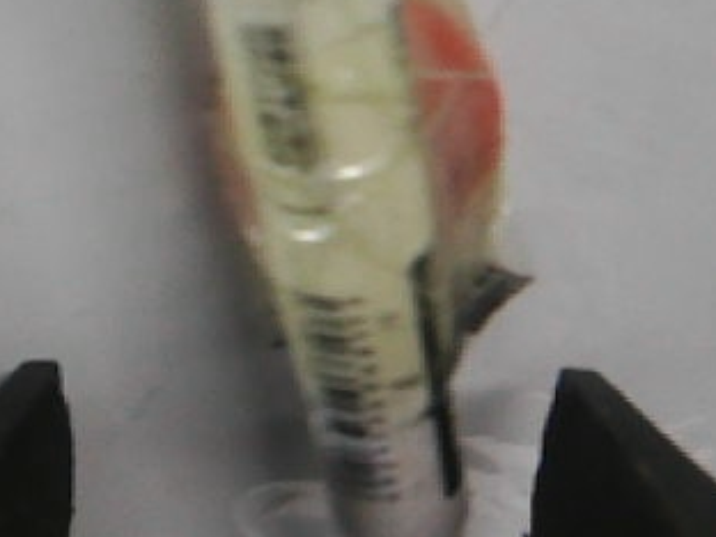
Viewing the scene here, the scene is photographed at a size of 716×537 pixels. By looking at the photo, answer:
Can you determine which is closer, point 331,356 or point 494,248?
point 331,356

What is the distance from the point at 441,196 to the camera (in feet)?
0.368

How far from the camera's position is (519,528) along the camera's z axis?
0.150 metres

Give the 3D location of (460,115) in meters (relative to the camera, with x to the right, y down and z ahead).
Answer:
(0.011, -0.016, 0.116)

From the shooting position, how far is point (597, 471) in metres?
0.102

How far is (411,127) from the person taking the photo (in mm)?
96

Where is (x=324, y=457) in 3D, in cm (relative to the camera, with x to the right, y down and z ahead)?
(-0.3, 1.8, 11.5)

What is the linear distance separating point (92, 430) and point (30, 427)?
0.107ft

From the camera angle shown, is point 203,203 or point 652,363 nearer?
point 203,203

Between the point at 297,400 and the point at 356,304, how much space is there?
0.037m

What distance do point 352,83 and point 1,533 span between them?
1.78 inches

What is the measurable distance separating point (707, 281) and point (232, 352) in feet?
0.187

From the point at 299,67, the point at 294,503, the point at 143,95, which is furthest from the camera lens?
the point at 294,503

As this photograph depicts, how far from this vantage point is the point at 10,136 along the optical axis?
0.113m

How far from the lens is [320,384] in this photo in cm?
10.7

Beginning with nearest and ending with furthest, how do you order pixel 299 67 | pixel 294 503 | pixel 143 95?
pixel 299 67
pixel 143 95
pixel 294 503

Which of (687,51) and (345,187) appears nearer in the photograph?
(345,187)

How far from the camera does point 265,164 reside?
9.5cm

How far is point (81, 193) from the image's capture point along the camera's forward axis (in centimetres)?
11.7

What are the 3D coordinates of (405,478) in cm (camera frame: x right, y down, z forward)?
(0.4, 2.0, 11.3)

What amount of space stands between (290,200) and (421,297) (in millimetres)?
16

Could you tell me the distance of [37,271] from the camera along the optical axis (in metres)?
0.120
